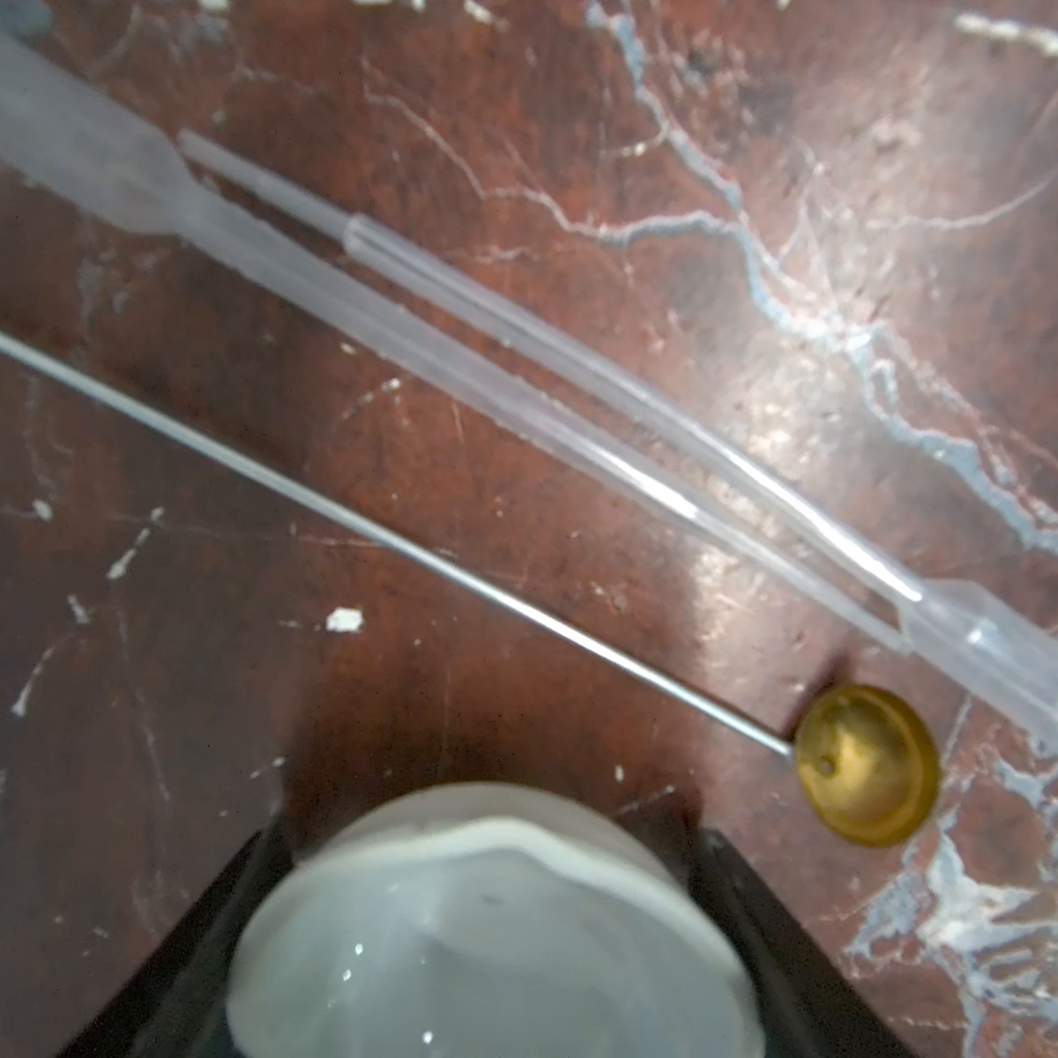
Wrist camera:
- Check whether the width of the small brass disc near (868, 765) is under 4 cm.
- Yes
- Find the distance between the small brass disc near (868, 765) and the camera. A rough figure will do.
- ~3 in
